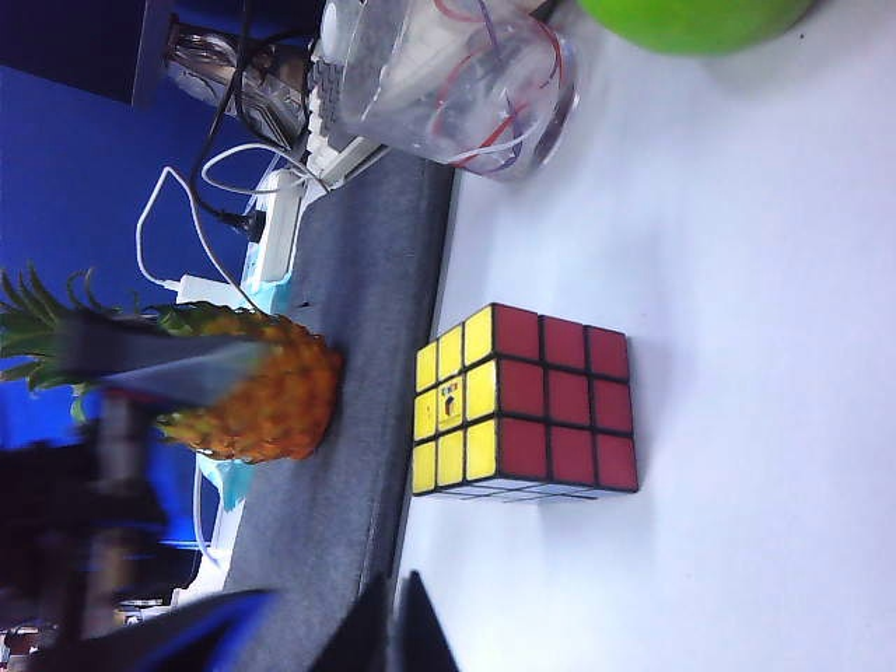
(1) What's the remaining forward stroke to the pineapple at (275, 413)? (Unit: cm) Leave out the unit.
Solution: 26.2
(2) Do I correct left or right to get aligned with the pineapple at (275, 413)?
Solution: left
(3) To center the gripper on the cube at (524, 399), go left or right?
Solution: right
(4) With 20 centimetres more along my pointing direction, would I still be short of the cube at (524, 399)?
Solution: no
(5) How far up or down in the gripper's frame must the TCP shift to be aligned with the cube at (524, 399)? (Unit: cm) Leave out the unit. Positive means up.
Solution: -4.5
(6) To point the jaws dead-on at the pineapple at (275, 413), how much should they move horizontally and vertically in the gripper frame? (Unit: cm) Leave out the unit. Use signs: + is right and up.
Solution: -11.4, -17.9
